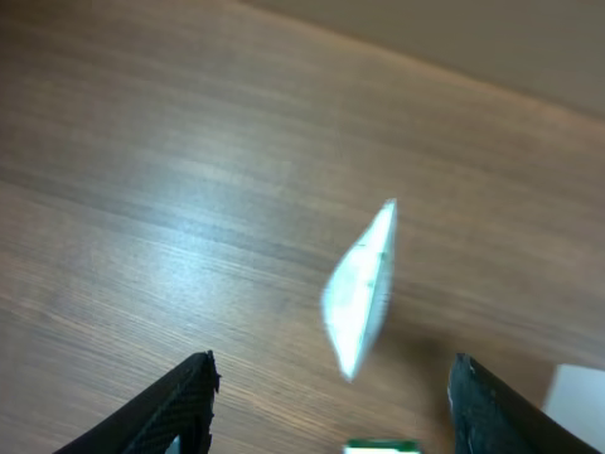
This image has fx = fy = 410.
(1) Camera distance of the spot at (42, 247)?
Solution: 40.8 centimetres.
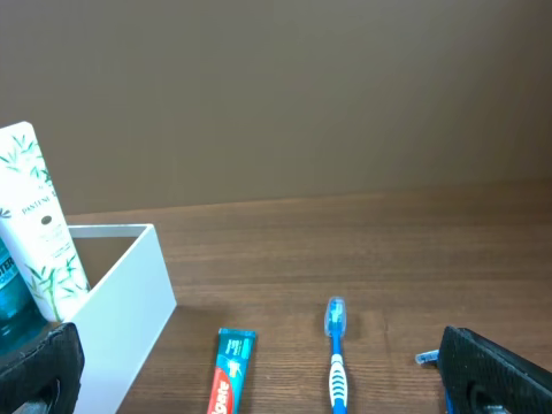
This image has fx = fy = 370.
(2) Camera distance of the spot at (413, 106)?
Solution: 55.0 centimetres.
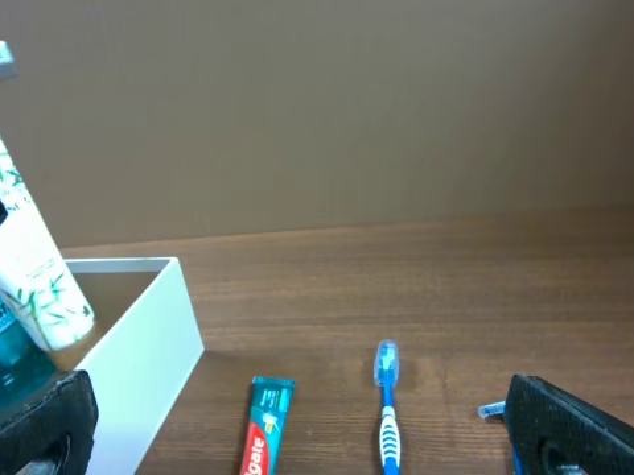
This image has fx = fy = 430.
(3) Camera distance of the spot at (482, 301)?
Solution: 42.8 centimetres.
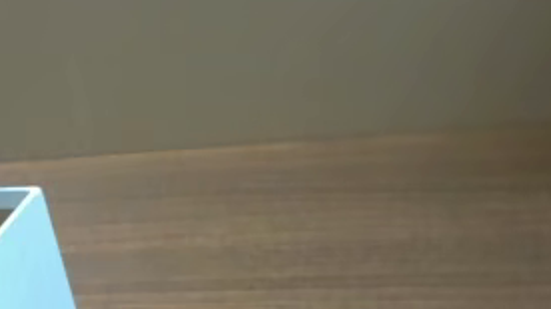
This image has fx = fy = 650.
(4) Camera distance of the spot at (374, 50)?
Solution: 58.6 centimetres.
